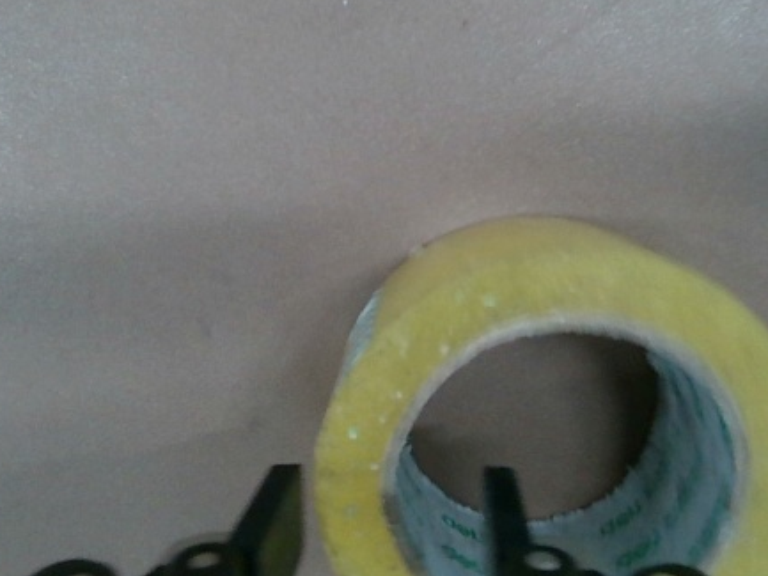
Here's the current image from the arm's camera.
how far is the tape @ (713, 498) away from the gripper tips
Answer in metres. 0.076m.
